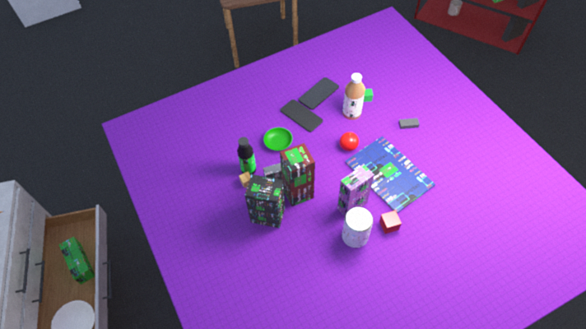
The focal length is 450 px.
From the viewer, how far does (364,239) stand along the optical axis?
1.23 m

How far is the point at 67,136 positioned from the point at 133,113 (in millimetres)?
1278

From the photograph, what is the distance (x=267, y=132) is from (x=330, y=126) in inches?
8.24

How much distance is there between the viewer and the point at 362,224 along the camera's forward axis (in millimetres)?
1184

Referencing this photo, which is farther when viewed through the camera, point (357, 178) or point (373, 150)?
point (373, 150)

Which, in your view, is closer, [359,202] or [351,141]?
[359,202]

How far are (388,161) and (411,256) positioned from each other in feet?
1.01

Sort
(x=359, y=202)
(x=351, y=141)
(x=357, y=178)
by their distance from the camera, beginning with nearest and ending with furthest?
(x=357, y=178) < (x=359, y=202) < (x=351, y=141)

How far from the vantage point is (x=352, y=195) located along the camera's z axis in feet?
4.00

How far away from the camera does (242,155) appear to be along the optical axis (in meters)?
1.32

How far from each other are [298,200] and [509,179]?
637 millimetres

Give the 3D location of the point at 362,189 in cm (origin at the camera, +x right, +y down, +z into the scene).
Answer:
(18.9, 6.8, 123.6)

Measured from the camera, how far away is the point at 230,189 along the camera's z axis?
4.525ft

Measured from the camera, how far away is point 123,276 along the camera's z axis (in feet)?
6.92

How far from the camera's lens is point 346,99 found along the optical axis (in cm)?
145.0

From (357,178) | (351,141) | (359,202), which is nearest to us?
(357,178)

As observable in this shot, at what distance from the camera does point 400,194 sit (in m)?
1.34

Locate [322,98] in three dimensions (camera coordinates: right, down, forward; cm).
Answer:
(10.0, -22.7, 156.5)

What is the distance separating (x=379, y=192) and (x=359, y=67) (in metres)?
0.53

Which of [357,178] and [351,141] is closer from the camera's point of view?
[357,178]

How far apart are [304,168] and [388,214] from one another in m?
0.28

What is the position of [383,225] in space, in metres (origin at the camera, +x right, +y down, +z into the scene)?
(0.255, 0.172, 1.275)

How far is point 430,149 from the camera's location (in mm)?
1446
